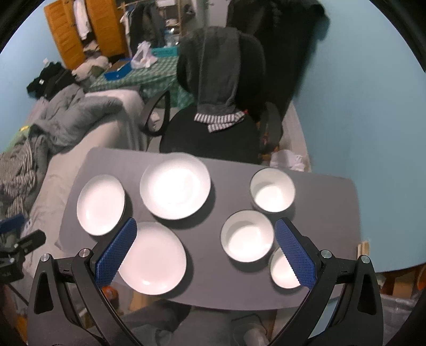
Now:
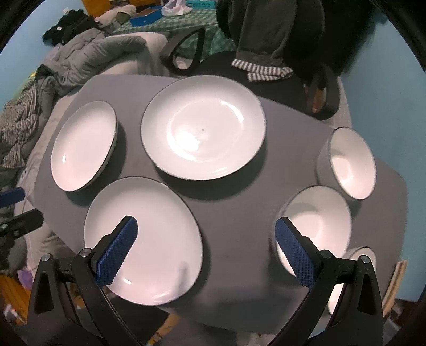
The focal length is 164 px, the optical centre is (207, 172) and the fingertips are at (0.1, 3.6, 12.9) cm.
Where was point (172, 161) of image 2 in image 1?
[162, 209]
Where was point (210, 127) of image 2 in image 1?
[180, 185]
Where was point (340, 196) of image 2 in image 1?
[261, 213]
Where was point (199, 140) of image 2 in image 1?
[175, 194]
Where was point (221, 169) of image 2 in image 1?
[190, 209]
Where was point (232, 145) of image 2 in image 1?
[194, 195]
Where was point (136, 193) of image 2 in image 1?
[144, 231]
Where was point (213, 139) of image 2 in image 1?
[182, 192]
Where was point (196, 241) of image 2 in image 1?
[181, 253]
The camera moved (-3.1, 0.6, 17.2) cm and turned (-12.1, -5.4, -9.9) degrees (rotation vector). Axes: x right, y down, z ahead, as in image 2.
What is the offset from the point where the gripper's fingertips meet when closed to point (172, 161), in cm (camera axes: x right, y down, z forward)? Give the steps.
Same point in image 1: (162, 209)
Lens distortion: small
With the camera's turn undone = (162, 209) rotated by (12.1, 5.4, 9.9) degrees = (176, 167)
Disparity in y = 167 - 161 = 6 px, too small to triangulate
Depth ≈ 22.3 cm
Right of the camera = (x - centre x) · depth / focal length = (172 - 207) · 22.3 / 164 = -4.8 cm
Down from the camera = (y - centre y) · depth / focal length = (161 - 172) · 22.3 / 164 = -1.5 cm
From the fingertips = (right, down, depth) - fingertips = (-4.8, -1.5, 22.3) - (0.1, 3.6, 12.9) = (-4.9, -5.1, 9.4) cm
Between the fingers? no
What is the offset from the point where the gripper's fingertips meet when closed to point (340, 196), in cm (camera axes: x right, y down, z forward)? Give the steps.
Same point in image 1: (261, 213)
Lens distortion: too large to triangulate
Depth ≈ 15.8 cm
Right of the camera ≈ 17.4 cm
Down from the camera ≈ 3.1 cm
From the fingertips = (right, down, depth) - fingertips = (17.4, 3.1, 15.8) - (0.1, 3.6, 12.9) = (17.3, -0.5, 2.9) cm
Between the fingers? no
